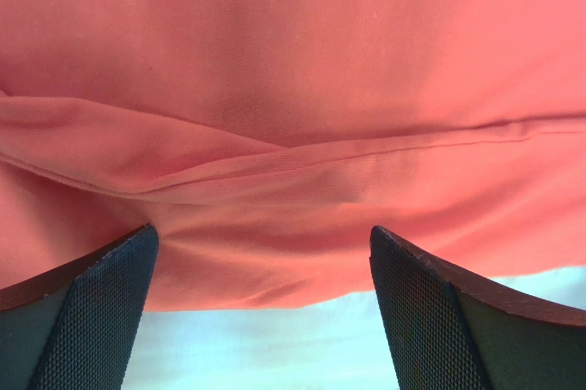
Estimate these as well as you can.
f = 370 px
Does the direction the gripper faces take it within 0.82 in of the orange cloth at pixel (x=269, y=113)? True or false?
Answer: false
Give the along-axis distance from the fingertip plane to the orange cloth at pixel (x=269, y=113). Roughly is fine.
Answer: The orange cloth at pixel (x=269, y=113) is 3 cm ahead.
